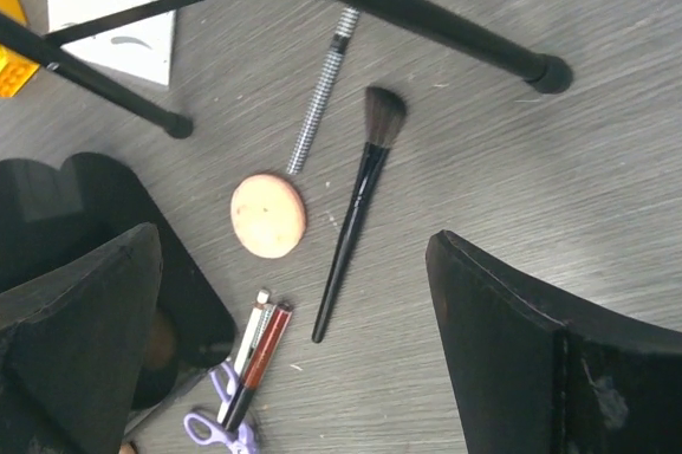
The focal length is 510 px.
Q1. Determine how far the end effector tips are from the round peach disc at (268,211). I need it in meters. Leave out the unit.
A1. 0.201

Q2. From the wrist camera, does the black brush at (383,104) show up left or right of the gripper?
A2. right

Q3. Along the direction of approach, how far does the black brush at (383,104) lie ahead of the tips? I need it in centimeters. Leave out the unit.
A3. 14.3

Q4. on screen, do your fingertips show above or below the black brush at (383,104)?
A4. below

